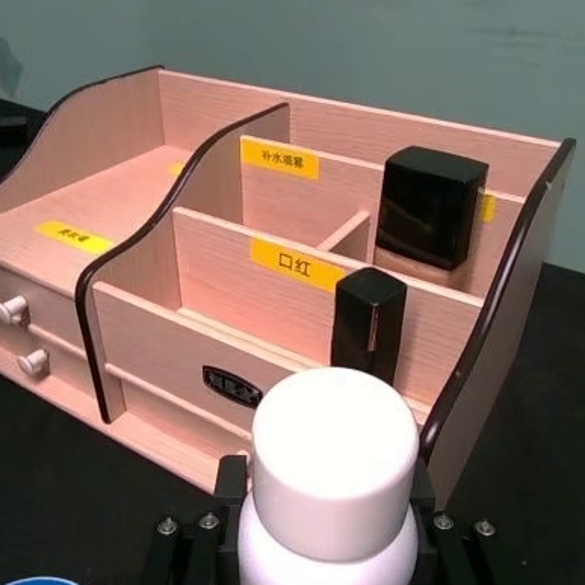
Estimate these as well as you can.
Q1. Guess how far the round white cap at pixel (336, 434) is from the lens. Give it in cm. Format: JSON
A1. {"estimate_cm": 12.0}

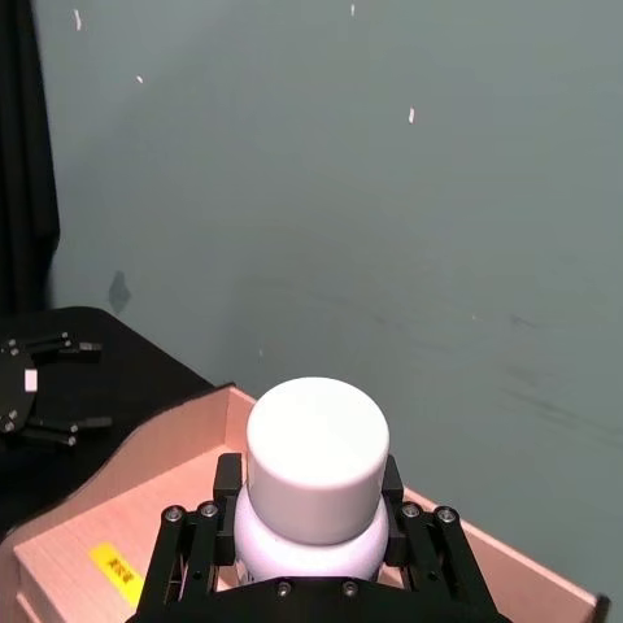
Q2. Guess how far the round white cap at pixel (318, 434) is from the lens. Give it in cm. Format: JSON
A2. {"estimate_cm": 12.2}

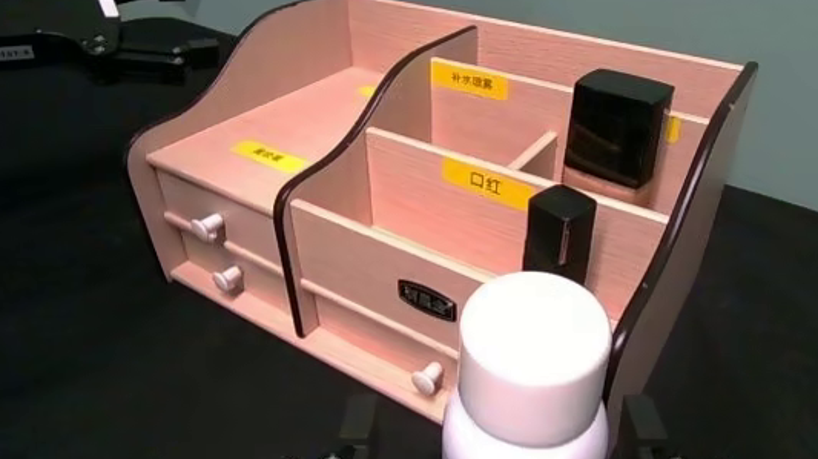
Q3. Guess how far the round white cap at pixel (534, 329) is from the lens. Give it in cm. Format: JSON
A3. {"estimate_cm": 13.7}

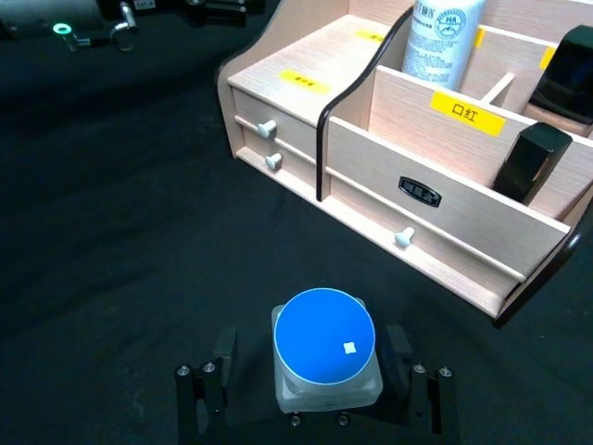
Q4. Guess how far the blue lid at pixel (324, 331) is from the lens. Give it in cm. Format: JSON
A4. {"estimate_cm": 19.4}

